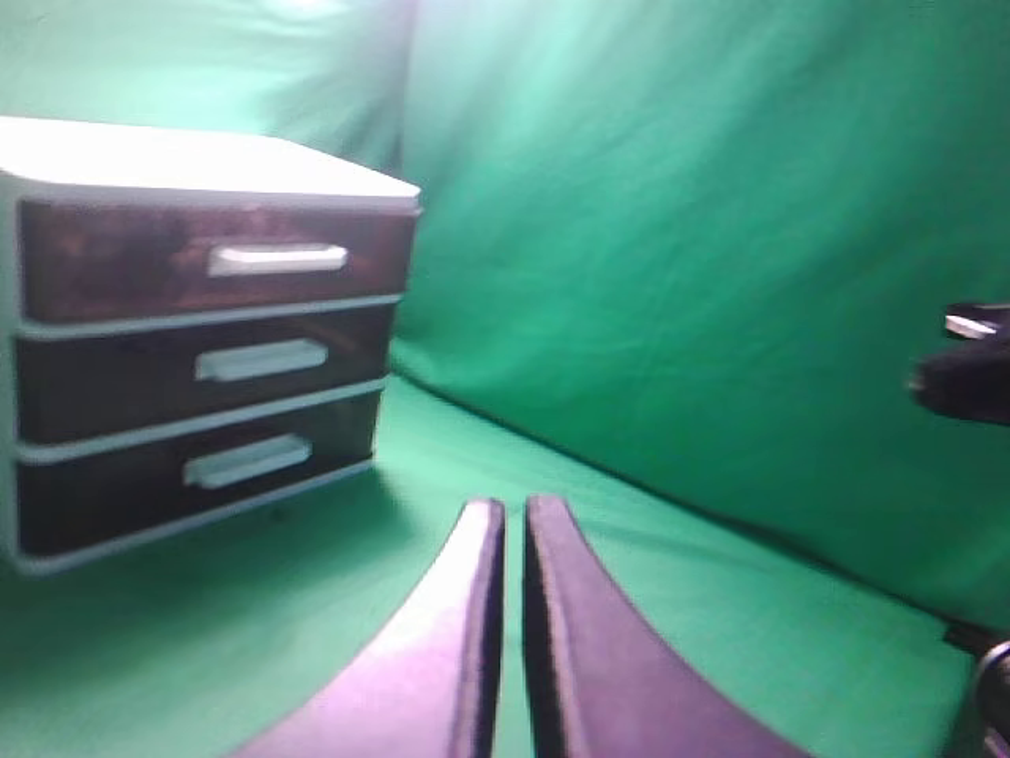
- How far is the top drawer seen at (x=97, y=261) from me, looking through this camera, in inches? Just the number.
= 19.9
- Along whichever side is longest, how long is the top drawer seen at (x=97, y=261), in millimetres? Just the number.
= 314
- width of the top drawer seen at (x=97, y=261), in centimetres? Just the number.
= 7.5
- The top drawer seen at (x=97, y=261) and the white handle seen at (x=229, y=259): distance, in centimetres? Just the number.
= 8.5
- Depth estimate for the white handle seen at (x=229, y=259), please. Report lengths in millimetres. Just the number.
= 559
